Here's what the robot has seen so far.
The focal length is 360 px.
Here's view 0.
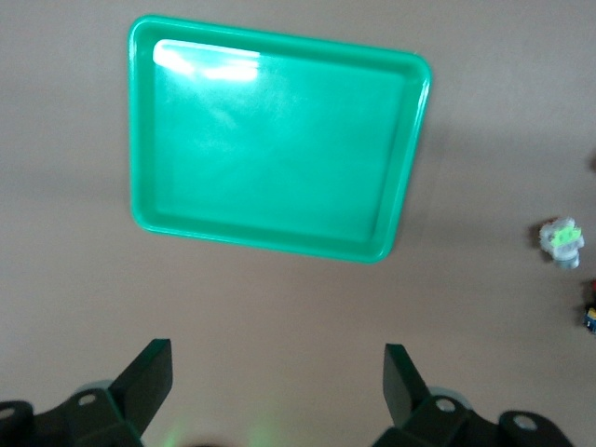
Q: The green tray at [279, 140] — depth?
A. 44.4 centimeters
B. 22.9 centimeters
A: A
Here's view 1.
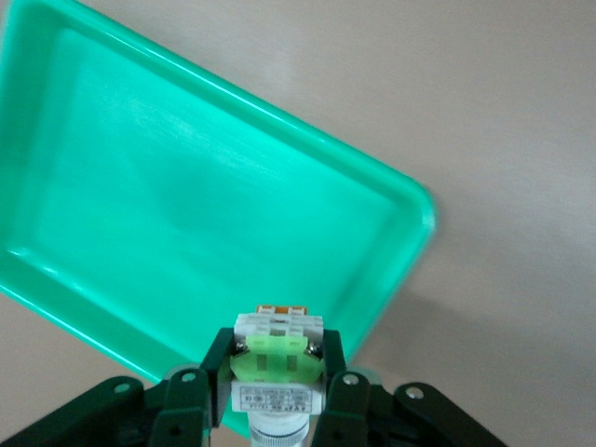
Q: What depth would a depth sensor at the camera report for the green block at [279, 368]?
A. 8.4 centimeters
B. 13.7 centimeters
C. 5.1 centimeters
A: B
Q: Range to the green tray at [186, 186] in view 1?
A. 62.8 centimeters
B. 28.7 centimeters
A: B
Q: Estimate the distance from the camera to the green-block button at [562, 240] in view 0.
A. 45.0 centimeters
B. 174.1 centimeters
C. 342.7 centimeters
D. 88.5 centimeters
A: A
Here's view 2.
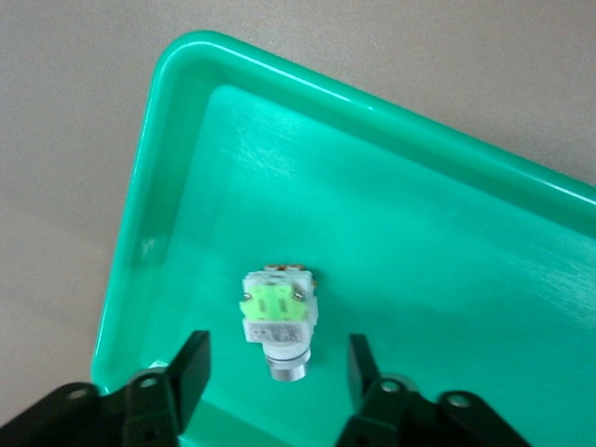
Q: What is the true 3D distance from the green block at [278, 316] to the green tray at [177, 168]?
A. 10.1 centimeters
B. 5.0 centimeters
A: A
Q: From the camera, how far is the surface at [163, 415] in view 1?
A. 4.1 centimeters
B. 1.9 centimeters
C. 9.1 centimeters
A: C
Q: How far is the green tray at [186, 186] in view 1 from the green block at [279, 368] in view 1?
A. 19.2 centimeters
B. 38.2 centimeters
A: A
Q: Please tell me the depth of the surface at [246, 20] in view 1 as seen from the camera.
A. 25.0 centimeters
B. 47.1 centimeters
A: A
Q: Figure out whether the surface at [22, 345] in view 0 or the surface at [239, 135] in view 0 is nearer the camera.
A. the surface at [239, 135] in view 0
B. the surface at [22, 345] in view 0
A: A
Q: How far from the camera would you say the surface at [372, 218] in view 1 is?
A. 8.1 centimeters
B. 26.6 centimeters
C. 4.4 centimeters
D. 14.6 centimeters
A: B
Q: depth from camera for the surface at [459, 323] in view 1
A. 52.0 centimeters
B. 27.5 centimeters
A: B
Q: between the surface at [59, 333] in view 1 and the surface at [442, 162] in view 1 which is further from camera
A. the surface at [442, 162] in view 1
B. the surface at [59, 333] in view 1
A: B
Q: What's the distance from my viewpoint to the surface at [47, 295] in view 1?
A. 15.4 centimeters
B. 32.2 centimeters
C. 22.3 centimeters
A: B
